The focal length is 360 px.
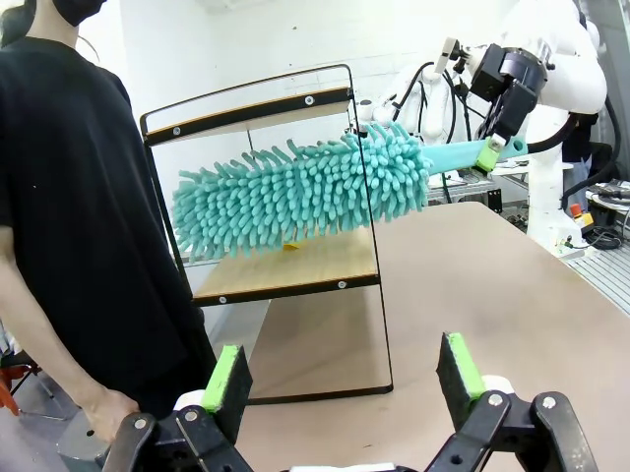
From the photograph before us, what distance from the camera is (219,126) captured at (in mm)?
310

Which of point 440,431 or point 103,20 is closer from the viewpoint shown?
point 440,431

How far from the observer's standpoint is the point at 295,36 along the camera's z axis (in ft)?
9.896

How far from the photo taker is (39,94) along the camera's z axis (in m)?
0.352

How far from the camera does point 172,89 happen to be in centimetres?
216.4

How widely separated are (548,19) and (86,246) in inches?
29.61

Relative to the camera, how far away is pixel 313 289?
355 millimetres

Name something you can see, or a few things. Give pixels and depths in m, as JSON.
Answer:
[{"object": "table", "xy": [472, 284], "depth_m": 0.600}, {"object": "person", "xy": [79, 196], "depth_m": 0.424}]

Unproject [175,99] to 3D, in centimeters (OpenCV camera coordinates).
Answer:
(-97.8, -98.3, 221.0)

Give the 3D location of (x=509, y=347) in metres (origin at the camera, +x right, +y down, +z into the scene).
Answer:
(0.260, 0.144, 0.420)

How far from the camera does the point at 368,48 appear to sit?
3.055 metres

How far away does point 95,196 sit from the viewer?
17.85 inches

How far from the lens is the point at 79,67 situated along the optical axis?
441 mm

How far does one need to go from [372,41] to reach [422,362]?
131.75 inches

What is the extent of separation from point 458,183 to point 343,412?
6.118 ft

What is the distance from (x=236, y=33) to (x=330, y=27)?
90.1 centimetres

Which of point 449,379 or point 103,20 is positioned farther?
point 103,20

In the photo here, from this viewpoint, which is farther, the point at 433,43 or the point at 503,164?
the point at 433,43
